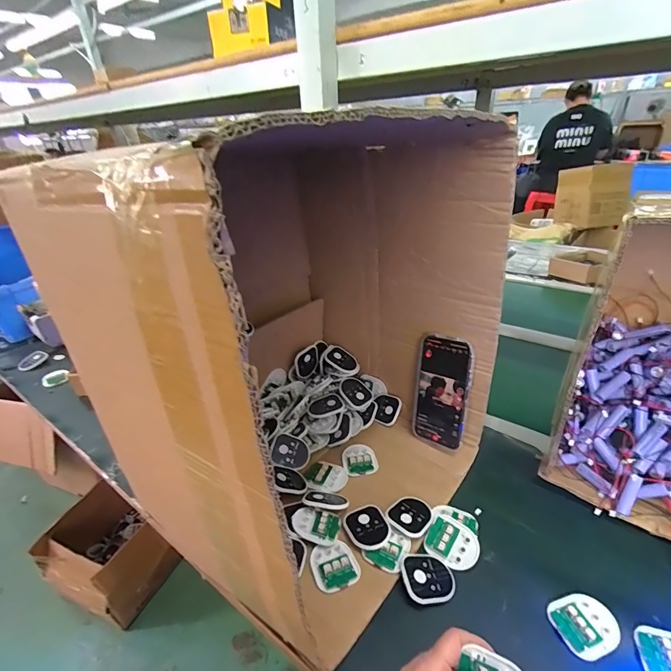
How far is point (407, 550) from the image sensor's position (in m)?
0.43

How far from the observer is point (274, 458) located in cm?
53.0

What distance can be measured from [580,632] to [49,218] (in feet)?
1.88

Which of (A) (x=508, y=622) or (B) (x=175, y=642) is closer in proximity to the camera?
(A) (x=508, y=622)

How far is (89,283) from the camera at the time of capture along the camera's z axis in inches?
14.81

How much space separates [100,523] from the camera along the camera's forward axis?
1.24 meters

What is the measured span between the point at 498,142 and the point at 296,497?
1.538 ft

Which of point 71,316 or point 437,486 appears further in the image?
point 437,486

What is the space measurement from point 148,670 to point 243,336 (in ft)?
4.18

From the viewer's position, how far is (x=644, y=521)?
0.44 meters

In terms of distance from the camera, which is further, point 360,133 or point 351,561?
point 360,133

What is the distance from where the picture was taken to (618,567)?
1.342ft

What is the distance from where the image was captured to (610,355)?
1.773 feet

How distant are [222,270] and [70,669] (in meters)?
1.44

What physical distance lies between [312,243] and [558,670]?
59.4 centimetres

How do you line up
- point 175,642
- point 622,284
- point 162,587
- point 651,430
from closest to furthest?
point 651,430 < point 622,284 < point 175,642 < point 162,587

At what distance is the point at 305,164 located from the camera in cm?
54.8

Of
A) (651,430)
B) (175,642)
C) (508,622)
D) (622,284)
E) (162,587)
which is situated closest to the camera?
(508,622)

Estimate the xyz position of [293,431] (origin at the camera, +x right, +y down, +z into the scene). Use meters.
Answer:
(-0.066, 0.152, 0.582)

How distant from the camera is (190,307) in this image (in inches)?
6.95

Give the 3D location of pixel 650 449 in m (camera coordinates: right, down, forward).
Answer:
(0.391, 0.143, 0.466)

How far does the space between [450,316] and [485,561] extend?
1.004 feet

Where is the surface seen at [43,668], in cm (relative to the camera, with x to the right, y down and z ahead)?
(-81.2, 92.5, 99.7)
